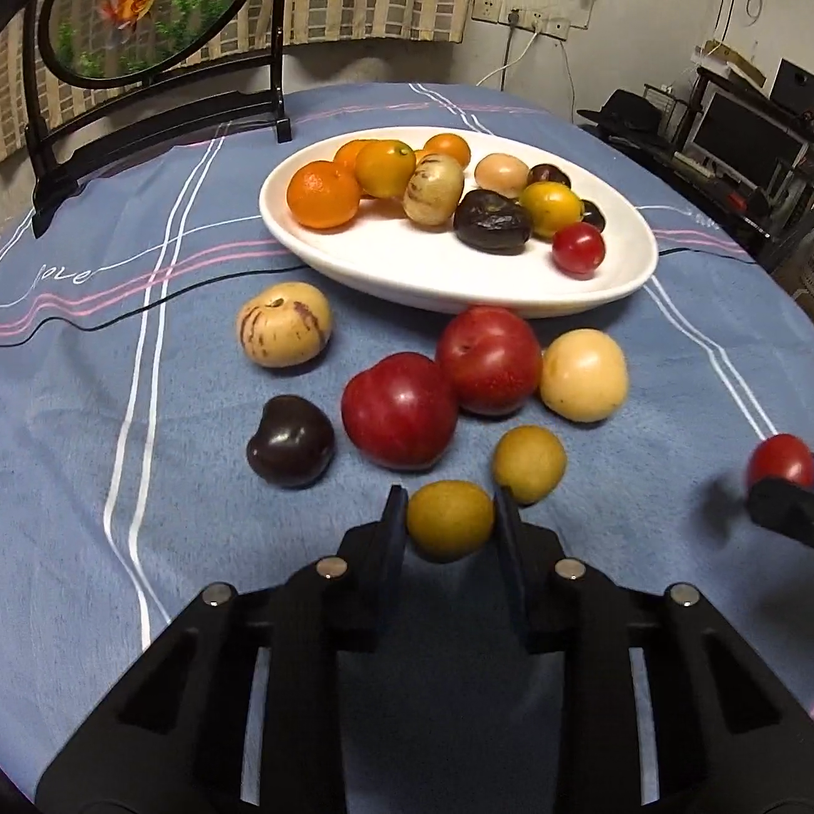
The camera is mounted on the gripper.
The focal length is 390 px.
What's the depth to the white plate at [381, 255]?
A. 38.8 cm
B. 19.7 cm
B. 19.7 cm
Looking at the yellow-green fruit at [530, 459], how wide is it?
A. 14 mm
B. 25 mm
B. 25 mm
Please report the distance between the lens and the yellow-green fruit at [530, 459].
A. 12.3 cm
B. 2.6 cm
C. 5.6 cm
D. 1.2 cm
A. 12.3 cm
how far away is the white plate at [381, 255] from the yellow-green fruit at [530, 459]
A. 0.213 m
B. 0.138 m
B. 0.138 m
